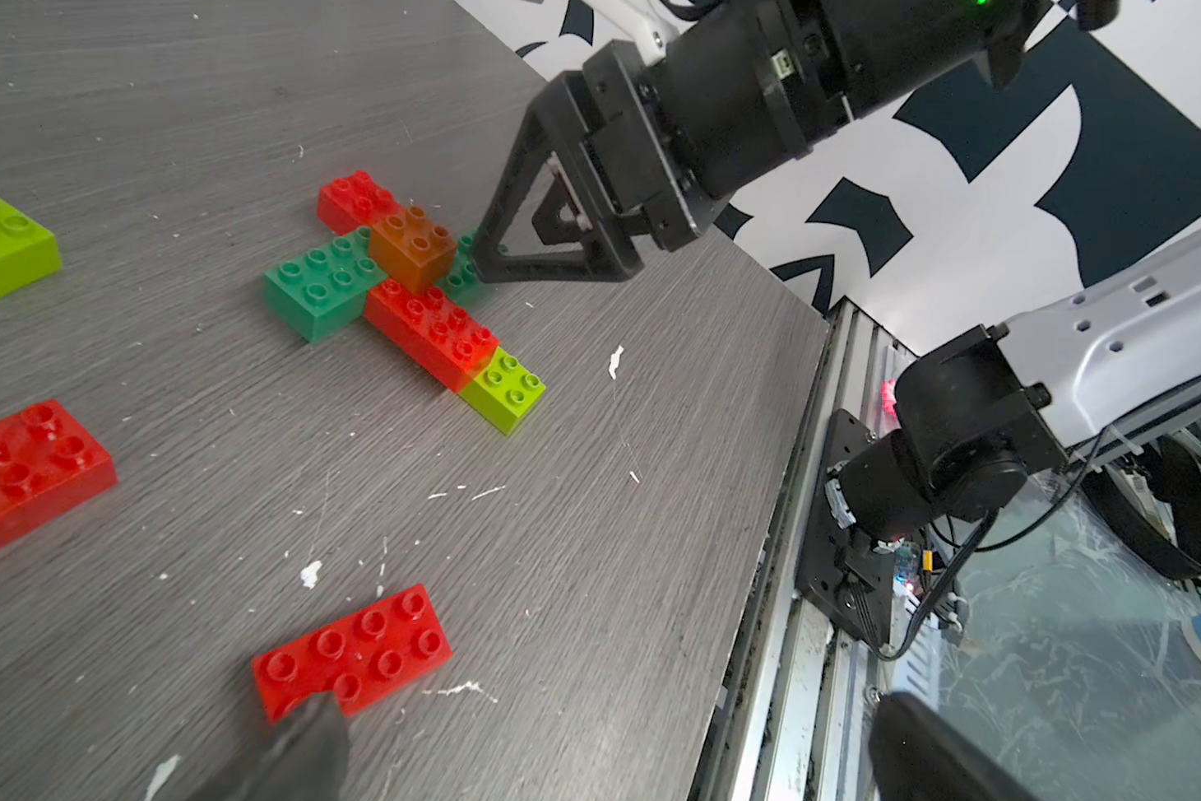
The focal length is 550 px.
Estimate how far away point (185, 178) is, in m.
0.313
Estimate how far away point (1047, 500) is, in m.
0.637
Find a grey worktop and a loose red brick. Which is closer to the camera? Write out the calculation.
Grey worktop: at (135, 68), depth ~ 34.2 cm
Loose red brick: at (355, 650), depth ~ 20.7 cm
Compare the depths: 20.7 < 34.2
Answer: loose red brick
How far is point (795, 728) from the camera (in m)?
0.306
